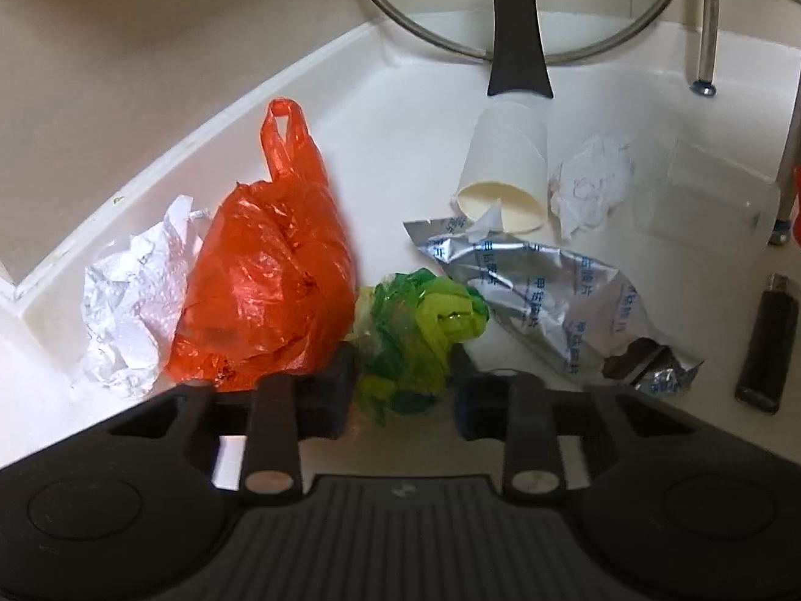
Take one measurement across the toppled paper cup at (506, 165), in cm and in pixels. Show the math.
Actual size ≈ 4.8 cm
Edges: (467, 155), (547, 176)
Size in the image = √((547 − 467)² + (176 − 155)²) = 83 px
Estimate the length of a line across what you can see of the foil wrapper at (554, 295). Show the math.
Actual size ≈ 4.3 cm
Edges: (520, 338), (586, 256)
Size in the image = √((586 − 520)² + (338 − 256)²) = 105 px
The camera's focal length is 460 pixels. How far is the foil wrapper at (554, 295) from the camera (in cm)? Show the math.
Distance = focal length × actual size ÷ size in the image = 460 × 4.3 ÷ 105 = 18.8 cm
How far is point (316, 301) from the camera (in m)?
0.166
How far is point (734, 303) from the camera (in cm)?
17.8
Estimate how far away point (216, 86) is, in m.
0.287
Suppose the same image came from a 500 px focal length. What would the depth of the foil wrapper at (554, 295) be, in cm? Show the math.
Distance = focal length × actual size ÷ size in the image = 500 × 4.3 ÷ 105 = 20.5 cm
